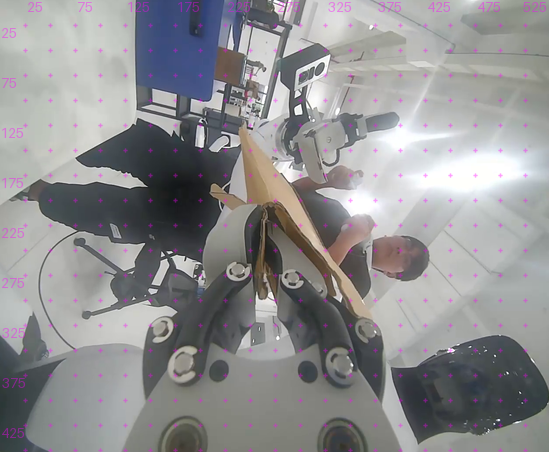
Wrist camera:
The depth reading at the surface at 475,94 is 4368 mm.
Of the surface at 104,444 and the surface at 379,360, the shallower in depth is the surface at 379,360.
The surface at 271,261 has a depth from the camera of 113 mm.
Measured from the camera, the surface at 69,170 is 998 mm away.
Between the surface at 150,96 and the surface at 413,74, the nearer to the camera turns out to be the surface at 150,96.
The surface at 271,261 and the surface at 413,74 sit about 7535 mm from each other.
